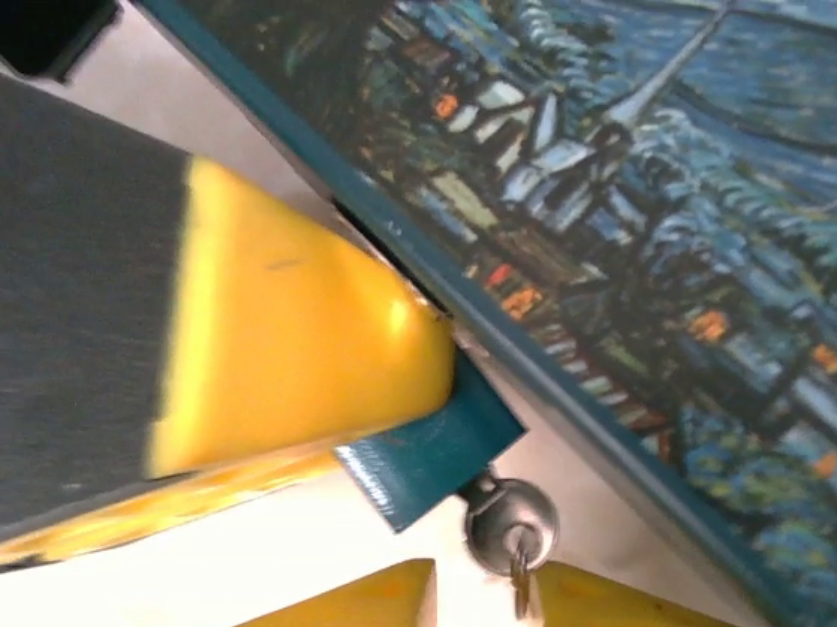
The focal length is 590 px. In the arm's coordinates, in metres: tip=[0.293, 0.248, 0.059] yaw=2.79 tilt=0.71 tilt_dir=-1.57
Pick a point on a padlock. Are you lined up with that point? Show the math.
Padlock: pixel (431, 454)
Where the gripper would land if lowered vertically: (483, 587)
Error right in the image ≈ -0.004 m
Error up in the image ≈ 0.021 m
Image right, in the arm's axes = (cos(yaw), sin(yaw)) = (cos(2.79), sin(2.79)) = (-0.939, 0.344)
Image up, in the arm's axes = (-sin(yaw), cos(yaw)) = (-0.344, -0.939)
Move = error right × image right + error up × image up = -0.004 × (-0.939, 0.344) + 0.021 × (-0.344, -0.939) = (-0.003, -0.021) m
Goal = tip + move = (0.293, 0.248) + (-0.003, -0.021) = (0.290, 0.227) m
Distance to move = √((-0.003)² + (-0.021)²) = 0.021 m
Lined up (within 0.02 m)? 0.021 ≥ 0.02, so no
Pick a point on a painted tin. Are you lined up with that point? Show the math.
Painted tin: pixel (719, 270)
Where the gripper would land if lowered vertically: (483, 587)
Error right in the image ≈ 0.035 m
Error up in the image ≈ 0.039 m
Image right, in the arm's axes = (cos(yaw), sin(yaw)) = (cos(2.79), sin(2.79)) = (-0.939, 0.344)
Image up, in the arm's axes = (-sin(yaw), cos(yaw)) = (-0.344, -0.939)
Move = error right × image right + error up × image up = 0.035 × (-0.939, 0.344) + 0.039 × (-0.344, -0.939) = (-0.046, -0.025) m
Goal = tip + move = (0.293, 0.248) + (-0.046, -0.025) = (0.247, 0.223) m
Distance to move = √((-0.046)² + (-0.025)²) = 0.052 m
Lined up (within 0.02 m)? 0.052 ≥ 0.02, so no
